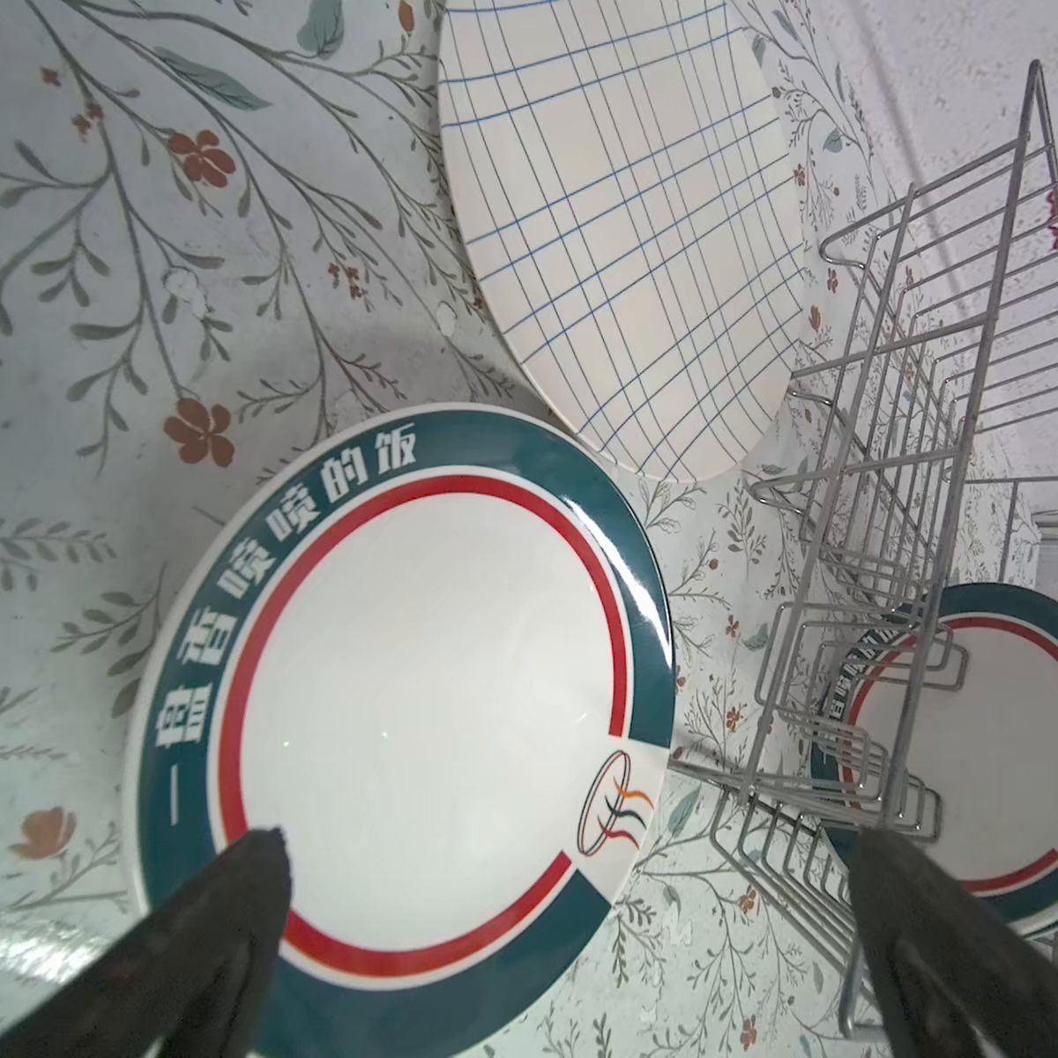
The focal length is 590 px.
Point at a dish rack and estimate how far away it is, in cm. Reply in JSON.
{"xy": [941, 409], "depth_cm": 54.8}
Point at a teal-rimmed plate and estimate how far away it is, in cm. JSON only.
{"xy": [1029, 747], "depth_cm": 29.7}
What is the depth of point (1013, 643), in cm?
32.4
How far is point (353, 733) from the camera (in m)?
0.190
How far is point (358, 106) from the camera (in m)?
0.204
